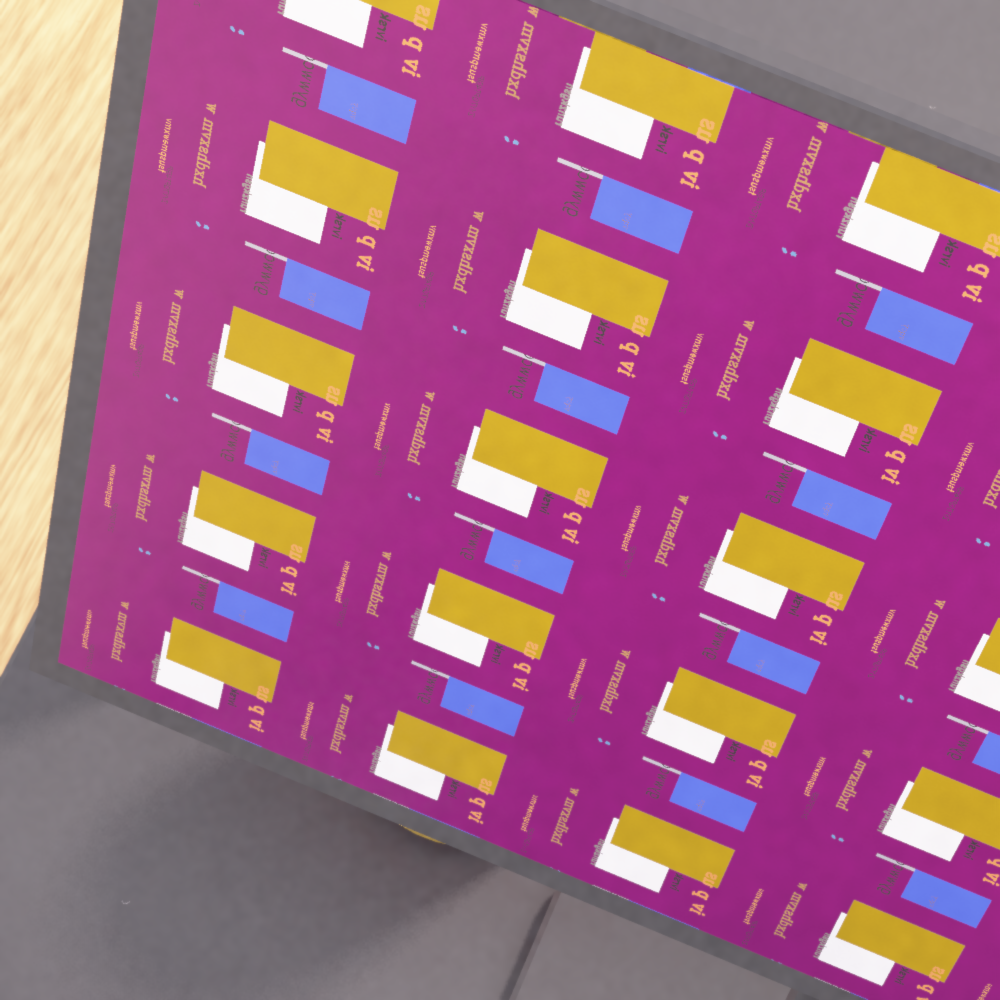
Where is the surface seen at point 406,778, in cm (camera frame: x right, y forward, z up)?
(-2.8, 106.4, -8.3)

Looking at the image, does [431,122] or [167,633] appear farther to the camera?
[167,633]

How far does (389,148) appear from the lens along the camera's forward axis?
2.853 ft

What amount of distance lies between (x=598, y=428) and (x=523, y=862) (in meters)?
0.204

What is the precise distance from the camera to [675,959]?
1.190 meters

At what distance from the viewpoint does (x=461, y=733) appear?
1.038 metres

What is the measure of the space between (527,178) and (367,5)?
0.059 m

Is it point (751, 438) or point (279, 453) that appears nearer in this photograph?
point (751, 438)

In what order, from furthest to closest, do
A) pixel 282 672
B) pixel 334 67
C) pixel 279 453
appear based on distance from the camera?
pixel 282 672 > pixel 279 453 > pixel 334 67

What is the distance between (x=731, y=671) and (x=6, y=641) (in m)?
1.359

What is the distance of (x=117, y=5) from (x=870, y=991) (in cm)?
169.9

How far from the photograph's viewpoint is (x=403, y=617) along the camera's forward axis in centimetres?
100.6

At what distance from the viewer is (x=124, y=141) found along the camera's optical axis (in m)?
0.902

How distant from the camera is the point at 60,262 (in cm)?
247.3

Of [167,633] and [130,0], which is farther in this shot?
[167,633]

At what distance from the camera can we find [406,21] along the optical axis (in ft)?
2.744

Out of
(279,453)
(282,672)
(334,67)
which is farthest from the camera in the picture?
(282,672)

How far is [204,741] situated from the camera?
1089mm

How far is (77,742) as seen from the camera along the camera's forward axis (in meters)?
1.210

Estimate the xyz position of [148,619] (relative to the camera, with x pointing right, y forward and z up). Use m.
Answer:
(-0.104, 1.051, -0.035)

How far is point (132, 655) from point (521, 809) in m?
0.126

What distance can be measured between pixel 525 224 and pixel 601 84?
0.055m

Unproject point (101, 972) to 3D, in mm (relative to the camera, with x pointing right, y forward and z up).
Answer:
(-130, 1158, -154)
